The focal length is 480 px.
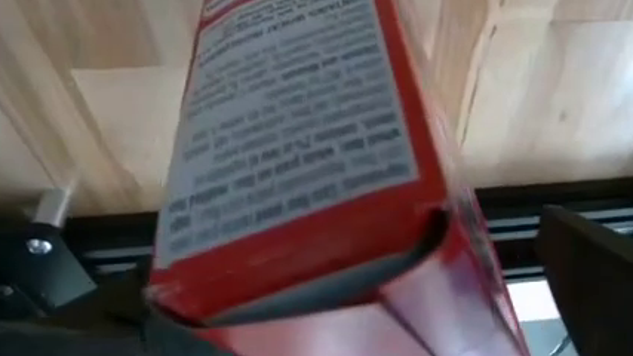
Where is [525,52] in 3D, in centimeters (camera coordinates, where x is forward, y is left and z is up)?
(18.5, -8.4, 5.0)

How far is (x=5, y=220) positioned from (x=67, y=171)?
50 millimetres

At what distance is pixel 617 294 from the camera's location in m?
0.076

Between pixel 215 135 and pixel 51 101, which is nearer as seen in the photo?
pixel 215 135

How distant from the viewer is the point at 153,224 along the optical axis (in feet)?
0.810

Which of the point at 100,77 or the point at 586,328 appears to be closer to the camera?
the point at 586,328

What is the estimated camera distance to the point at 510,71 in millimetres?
192

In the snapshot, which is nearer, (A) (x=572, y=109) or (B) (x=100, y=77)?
(B) (x=100, y=77)

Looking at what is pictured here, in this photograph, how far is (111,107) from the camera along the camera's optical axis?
0.641 ft

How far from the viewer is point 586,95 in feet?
0.675

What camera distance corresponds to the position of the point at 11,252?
0.769 feet

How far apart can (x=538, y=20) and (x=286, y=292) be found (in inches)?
6.40

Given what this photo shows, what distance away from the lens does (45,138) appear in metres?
0.205

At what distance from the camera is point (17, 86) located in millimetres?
184

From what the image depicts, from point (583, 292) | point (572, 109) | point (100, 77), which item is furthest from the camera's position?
point (572, 109)

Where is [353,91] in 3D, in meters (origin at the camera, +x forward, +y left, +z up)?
(0.071, -0.006, 0.013)

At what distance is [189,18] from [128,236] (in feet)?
0.408

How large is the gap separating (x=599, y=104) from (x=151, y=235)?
0.730 ft

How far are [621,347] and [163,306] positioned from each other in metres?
0.070

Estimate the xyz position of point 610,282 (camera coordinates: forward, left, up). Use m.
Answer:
(0.078, -0.049, -0.018)

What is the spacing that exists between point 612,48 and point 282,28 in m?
0.165

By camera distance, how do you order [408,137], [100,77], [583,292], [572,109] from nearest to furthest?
[408,137]
[583,292]
[100,77]
[572,109]

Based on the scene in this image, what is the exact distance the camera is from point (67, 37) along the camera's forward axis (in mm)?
169
